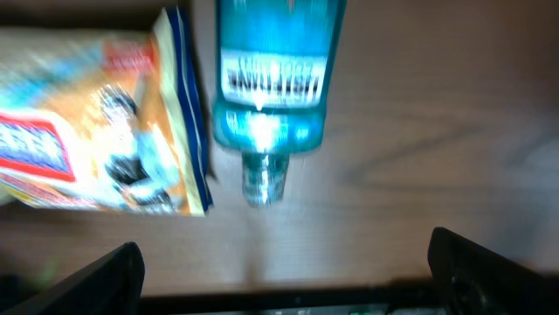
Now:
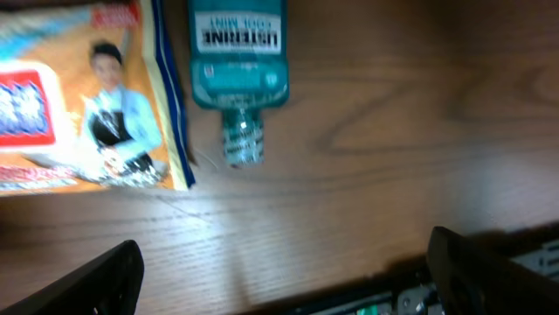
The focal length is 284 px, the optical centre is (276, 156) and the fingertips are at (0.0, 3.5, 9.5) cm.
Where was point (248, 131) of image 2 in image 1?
[268, 177]
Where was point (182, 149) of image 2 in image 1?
[202, 177]
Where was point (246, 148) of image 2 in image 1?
[264, 191]
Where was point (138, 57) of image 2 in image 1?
[156, 98]
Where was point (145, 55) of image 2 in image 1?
[164, 94]
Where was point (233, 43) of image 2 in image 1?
[263, 93]
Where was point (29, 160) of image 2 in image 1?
[55, 190]
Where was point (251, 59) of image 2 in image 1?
[282, 110]
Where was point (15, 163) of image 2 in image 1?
[44, 187]
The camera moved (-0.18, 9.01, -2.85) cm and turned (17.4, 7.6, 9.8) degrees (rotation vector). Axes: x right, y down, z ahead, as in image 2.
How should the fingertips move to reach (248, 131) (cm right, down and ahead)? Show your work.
Same point in image 1: (268, 177)
Lens distortion: small
Without the rotation = (268, 177) rotated by (-17.4, -7.6, -9.8) degrees = (240, 274)
Disparity in y = 274 - 131 = 143 px
Pixels from centre = 274 - 156 = 118 px
Depth = (focal length * move down - pixels from centre * move ahead) / disparity = (284 * 9.01 - 118 * (-2.85)) / 143 = (2558.84 - (-336.3)) / 143 = 2895.14 / 143 = 20.2 cm
Right of the camera = (x - centre x) * depth / focal length = (248 - 276) * 20.2 / 284 = -2.0 cm
Down from the camera = (y - centre y) * depth / focal length = (131 - 156) * 20.2 / 284 = -1.8 cm
Offset = (right, down, depth) - fingertips = (-2.0, -1.8, 20.2) - (0.0, 3.5, 9.5) = (-2.0, -5.3, 10.7) cm
Is that point where the fingertips would close? no
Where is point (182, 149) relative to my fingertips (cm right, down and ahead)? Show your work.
Same point in image 1: (202, 177)
Lens distortion: small
Without the rotation = (202, 177) rotated by (-17.4, -7.6, -9.8) degrees = (165, 290)
Disparity in y = 290 - 149 = 141 px
Pixels from centre = 290 - 156 = 134 px
Depth = (focal length * move down - pixels from centre * move ahead) / disparity = (284 * 9.01 - 134 * (-2.85)) / 141 = (2558.84 - (-381.9)) / 141 = 2940.74 / 141 = 20.9 cm
Right of the camera = (x - centre x) * depth / focal length = (182 - 276) * 20.9 / 284 = -6.9 cm
Down from the camera = (y - centre y) * depth / focal length = (149 - 156) * 20.9 / 284 = -0.5 cm
Offset = (right, down, depth) - fingertips = (-6.9, -0.5, 20.9) - (0.0, 3.5, 9.5) = (-6.9, -4.0, 11.4) cm
Is that point where the fingertips would close? no
